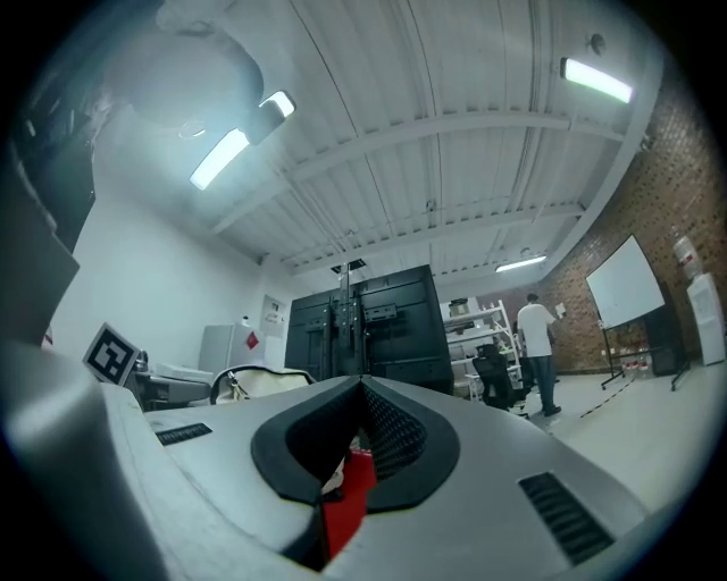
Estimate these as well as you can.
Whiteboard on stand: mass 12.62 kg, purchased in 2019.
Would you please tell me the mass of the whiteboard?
12.62 kg
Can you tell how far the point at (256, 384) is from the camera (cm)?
41 cm
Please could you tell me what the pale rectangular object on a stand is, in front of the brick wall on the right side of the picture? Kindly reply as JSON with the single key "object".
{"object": "whiteboard"}
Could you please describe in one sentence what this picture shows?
A wide fisheye view from a gripper shows a workshop or lab-like room with a large black panel seen from behind, shelves, a brick wall, bright ceiling lights and a person standing with their back to the camera.
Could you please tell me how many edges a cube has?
12 edges
